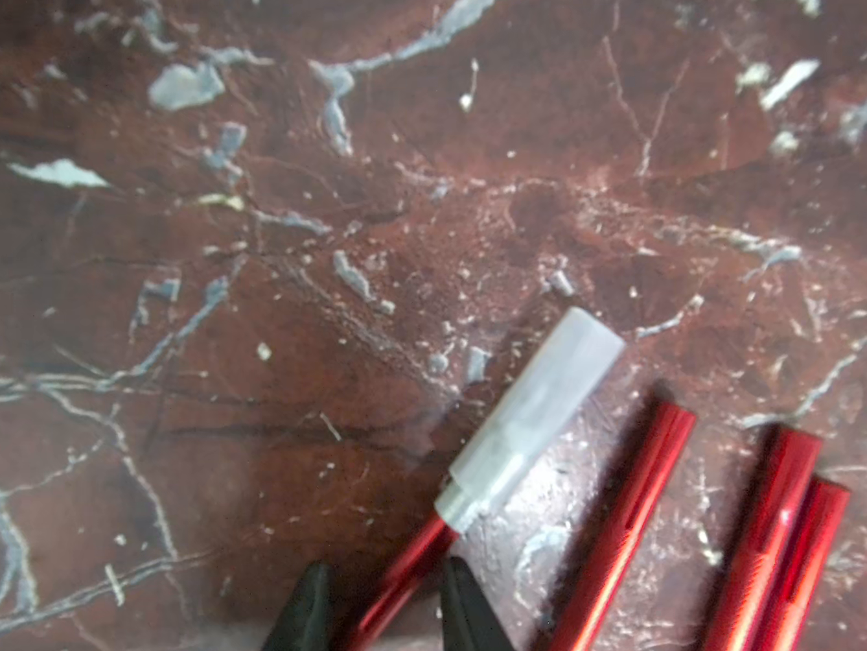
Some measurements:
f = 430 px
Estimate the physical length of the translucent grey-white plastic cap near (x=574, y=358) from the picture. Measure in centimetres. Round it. Probably 5 centimetres.
